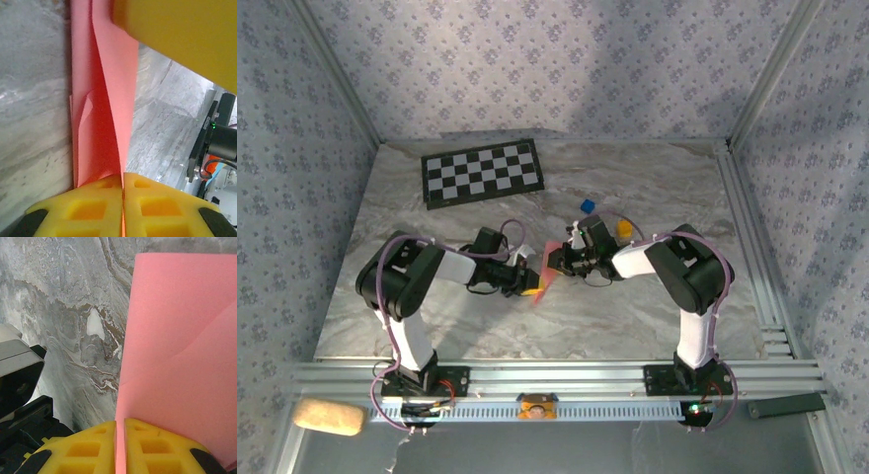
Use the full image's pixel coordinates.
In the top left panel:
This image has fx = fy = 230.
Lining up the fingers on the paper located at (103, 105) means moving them 0.2in left and 1.5in up.
